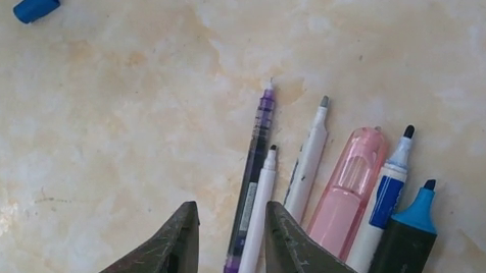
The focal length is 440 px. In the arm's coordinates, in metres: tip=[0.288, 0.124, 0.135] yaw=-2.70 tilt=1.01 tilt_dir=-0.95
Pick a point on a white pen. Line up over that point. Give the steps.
White pen: at (270, 169)
Going straight down, the gripper lands at: (293, 208)
Error right in the image ≈ -0.013 m
Error up in the image ≈ 0.023 m
Image right, in the arm's axes = (cos(yaw), sin(yaw)) = (cos(-2.70), sin(-2.70)) = (-0.904, -0.427)
Image up, in the arm's axes = (-sin(yaw), cos(yaw)) = (0.427, -0.904)
Move = error right · image right + error up · image up = -0.013 · (-0.904, -0.427) + 0.023 · (0.427, -0.904) = (0.022, -0.015) m
Goal = tip + move = (0.288, 0.124) + (0.022, -0.015) = (0.310, 0.109) m
Length of the move = √(0.022² + (-0.015)²) = 0.027 m
Lined up before the move (within 0.02 m)? 0.027 ≥ 0.02, so no
